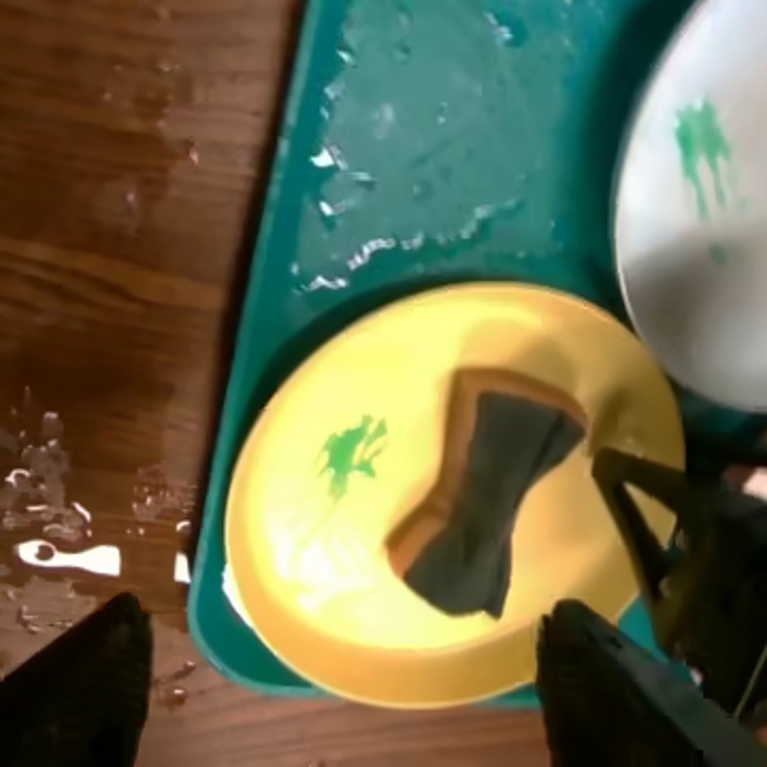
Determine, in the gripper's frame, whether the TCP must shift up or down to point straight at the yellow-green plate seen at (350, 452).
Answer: down
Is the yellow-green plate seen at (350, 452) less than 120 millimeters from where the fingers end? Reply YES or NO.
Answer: NO
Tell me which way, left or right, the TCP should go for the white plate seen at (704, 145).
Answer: right
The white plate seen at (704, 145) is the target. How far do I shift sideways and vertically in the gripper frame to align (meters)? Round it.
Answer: 0.13 to the right and 0.04 up
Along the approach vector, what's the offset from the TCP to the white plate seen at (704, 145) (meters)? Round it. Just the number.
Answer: 0.19
